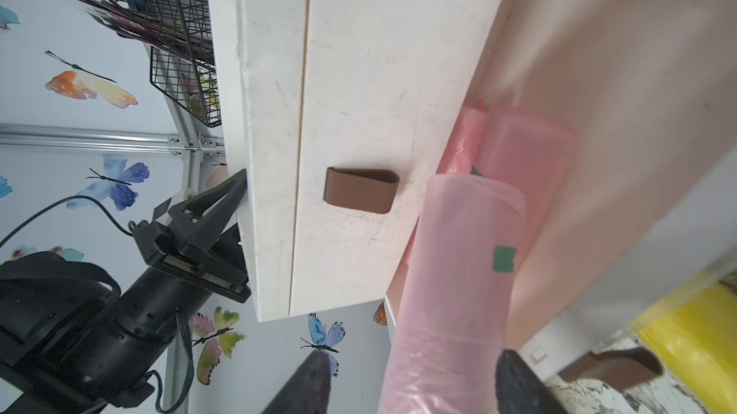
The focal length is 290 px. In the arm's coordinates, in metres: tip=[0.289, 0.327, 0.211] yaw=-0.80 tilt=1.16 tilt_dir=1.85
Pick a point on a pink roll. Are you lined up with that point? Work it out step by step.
Pink roll: at (437, 403)
Going straight down, the gripper lands at: (529, 334)
Offset right in the image ~ 0.000 m
Offset up in the image ~ -0.015 m
Image right, in the arm's axes = (cos(yaw), sin(yaw)) = (cos(-0.80), sin(-0.80)) = (0.697, -0.717)
Image up, in the arm's axes = (-sin(yaw), cos(yaw)) = (0.717, 0.697)
Move = offset right * image right + offset up * image up = 0.000 * (0.697, -0.717) + (-0.015) * (0.717, 0.697) = (-0.011, -0.010) m
Goal = tip + move = (0.289, 0.327) + (-0.011, -0.010) = (0.278, 0.317) m
Distance to move = sqrt((-0.011)**2 + (-0.010)**2) = 0.015 m
Lined up (within 0.02 m)? 0.015 < 0.02, so yes
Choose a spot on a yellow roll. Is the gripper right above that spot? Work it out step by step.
Yellow roll: at (736, 358)
Going straight down, the gripper lands at: (529, 334)
Offset right in the image ~ 0.029 m
Offset up in the image ~ -0.021 m
Image right, in the arm's axes = (cos(yaw), sin(yaw)) = (cos(-0.80), sin(-0.80)) = (0.697, -0.717)
Image up, in the arm's axes = (-sin(yaw), cos(yaw)) = (0.717, 0.697)
Move = offset right * image right + offset up * image up = 0.029 * (0.697, -0.717) + (-0.021) * (0.717, 0.697) = (0.005, -0.035) m
Goal = tip + move = (0.289, 0.327) + (0.005, -0.035) = (0.294, 0.292) m
Distance to move = sqrt(0.005**2 + (-0.035)**2) = 0.035 m
Lined up (within 0.02 m)? 0.035 >= 0.02, so no
